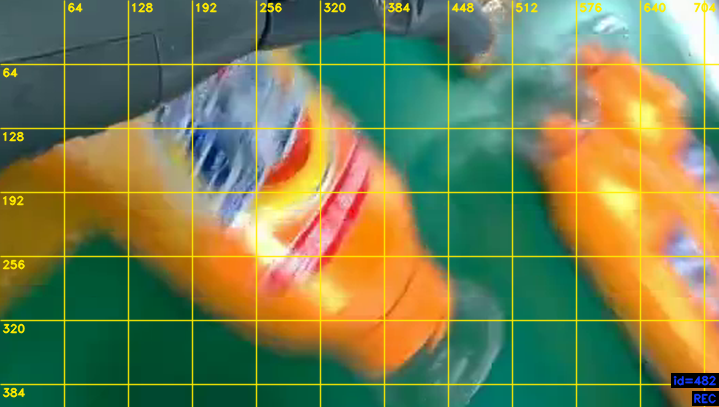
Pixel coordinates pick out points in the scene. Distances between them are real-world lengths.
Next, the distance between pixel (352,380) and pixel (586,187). Approx. 8.0 inches
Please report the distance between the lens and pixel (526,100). Approx. 17.4 inches
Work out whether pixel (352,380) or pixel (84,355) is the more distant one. Pixel (352,380)
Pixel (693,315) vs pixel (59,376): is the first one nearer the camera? No
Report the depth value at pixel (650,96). Approx. 16.5 inches
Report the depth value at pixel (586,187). Approx. 14.9 inches
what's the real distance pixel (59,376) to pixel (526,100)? Approx. 14.1 inches
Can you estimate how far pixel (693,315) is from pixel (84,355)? Approx. 14.1 inches
